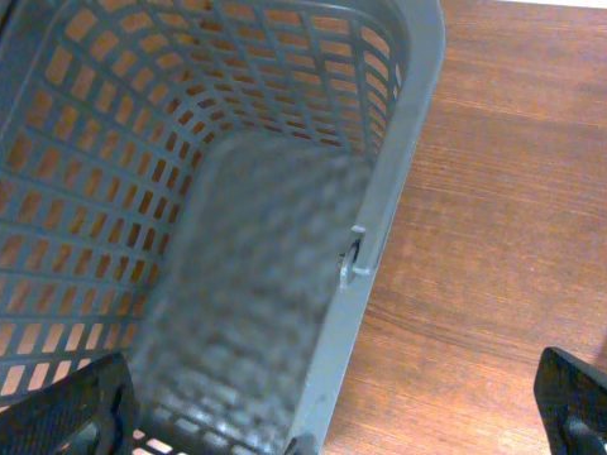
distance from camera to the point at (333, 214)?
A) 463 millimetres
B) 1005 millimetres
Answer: A
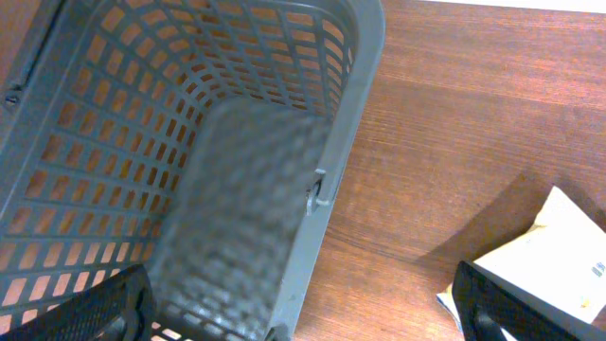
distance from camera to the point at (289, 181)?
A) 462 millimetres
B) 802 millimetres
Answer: A
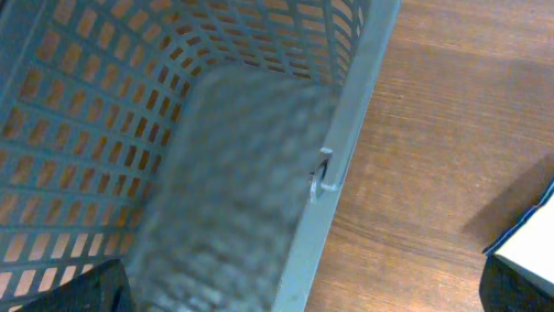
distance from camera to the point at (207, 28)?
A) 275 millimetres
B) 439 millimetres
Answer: B
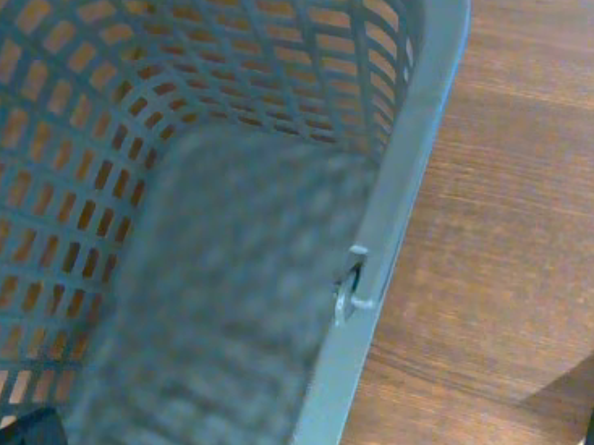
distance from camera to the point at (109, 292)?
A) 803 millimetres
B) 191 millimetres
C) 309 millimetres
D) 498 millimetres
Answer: D
